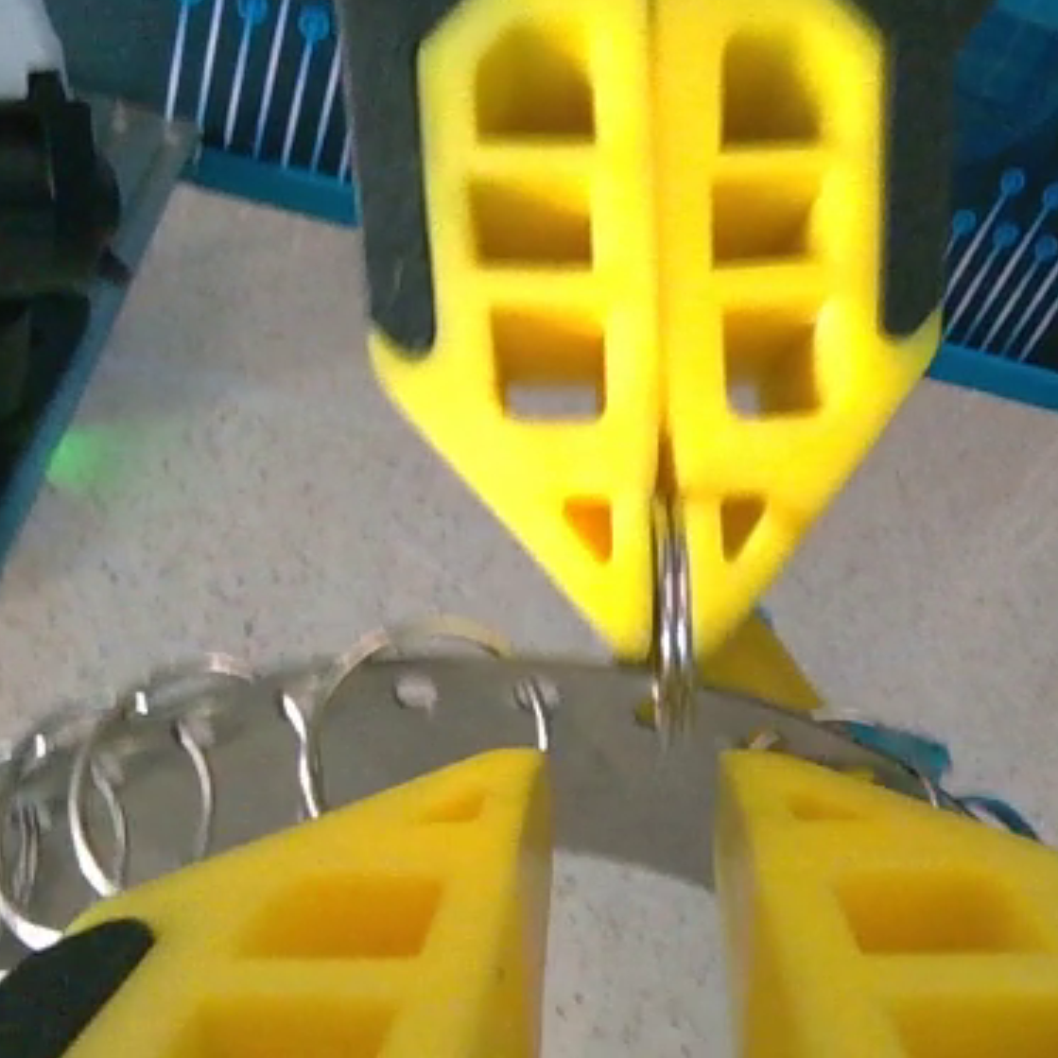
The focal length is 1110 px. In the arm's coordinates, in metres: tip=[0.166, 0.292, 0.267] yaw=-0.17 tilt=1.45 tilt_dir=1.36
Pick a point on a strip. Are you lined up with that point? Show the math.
Strip: pixel (418, 736)
Spot straight below the gripper: below the image
Error right in the image: about -0.017 m
Error up in the image: about 0.013 m
Image right, in the arm's axes = (cos(yaw), sin(yaw)) = (cos(-0.17), sin(-0.17)) = (0.986, -0.169)
Image up, in the arm's axes = (-sin(yaw), cos(yaw)) = (0.169, 0.986)
Move = error right * image right + error up * image up = -0.017 * (0.986, -0.169) + 0.013 * (0.169, 0.986) = (-0.015, 0.016) m
New position = tip + move = (0.166, 0.292) + (-0.015, 0.016) = (0.151, 0.308) m
Distance to move = sqrt((-0.015)^2 + 0.016^2) = 0.022 m
Lined up (within 0.02 m)? 0.022 >= 0.02, so no
